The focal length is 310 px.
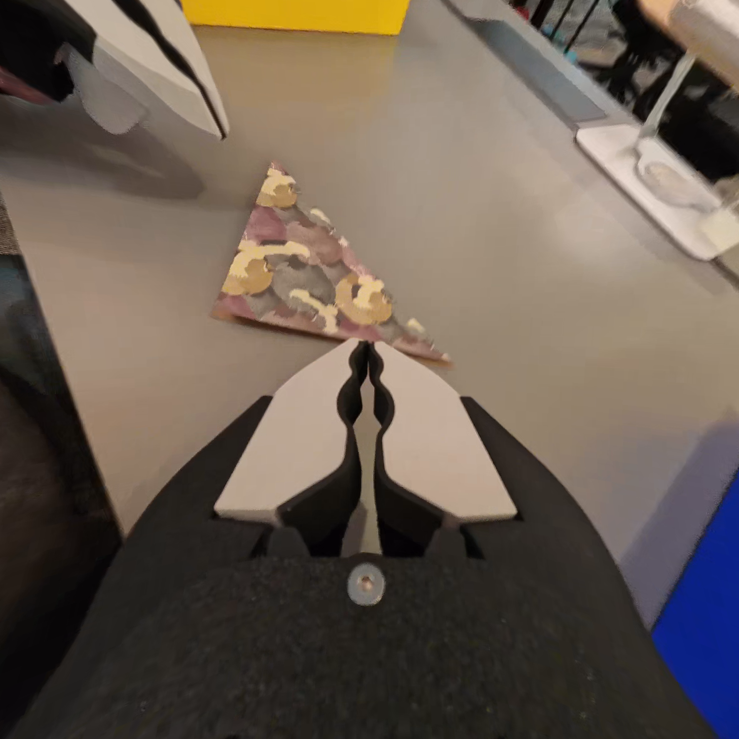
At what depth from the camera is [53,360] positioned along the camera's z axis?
8.28 inches

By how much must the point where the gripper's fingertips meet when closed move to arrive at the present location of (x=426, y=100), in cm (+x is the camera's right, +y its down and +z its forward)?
(6.5, -29.3, 20.7)

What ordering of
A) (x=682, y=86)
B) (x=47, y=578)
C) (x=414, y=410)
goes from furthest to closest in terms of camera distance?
(x=682, y=86)
(x=47, y=578)
(x=414, y=410)

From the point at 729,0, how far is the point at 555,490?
46.5cm

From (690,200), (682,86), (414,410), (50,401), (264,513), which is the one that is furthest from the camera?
(682,86)

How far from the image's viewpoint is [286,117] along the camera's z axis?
0.28 m

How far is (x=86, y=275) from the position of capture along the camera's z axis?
0.17 meters

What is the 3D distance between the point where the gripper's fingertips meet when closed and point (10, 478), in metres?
0.18

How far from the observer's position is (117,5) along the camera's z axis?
140 mm

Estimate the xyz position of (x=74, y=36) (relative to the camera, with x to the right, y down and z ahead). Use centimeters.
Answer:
(-12.6, -14.2, 13.2)

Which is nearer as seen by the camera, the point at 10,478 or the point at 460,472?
the point at 460,472

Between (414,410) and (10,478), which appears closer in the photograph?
(414,410)

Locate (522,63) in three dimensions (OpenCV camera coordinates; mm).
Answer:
(228, -455, 461)

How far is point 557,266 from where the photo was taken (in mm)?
285

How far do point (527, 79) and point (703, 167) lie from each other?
1329 millimetres

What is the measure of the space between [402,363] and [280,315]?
0.364 ft

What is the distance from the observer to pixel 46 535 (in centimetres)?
14.9

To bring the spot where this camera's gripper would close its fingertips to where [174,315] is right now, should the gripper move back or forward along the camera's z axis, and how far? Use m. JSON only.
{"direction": "forward", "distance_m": 0.034}

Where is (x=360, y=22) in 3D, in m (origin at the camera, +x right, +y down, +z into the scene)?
(-0.011, -0.402, 0.360)

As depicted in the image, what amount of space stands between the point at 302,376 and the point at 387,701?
7.8cm

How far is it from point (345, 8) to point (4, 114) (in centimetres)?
34.2

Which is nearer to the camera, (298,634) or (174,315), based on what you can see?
(298,634)

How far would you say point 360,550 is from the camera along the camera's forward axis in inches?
5.98

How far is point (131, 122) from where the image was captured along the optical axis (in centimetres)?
17.1

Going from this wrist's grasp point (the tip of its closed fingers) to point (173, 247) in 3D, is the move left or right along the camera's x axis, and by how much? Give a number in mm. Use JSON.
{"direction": "left", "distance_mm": 122}

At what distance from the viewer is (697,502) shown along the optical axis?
21.3 centimetres

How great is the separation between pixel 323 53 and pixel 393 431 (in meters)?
0.44
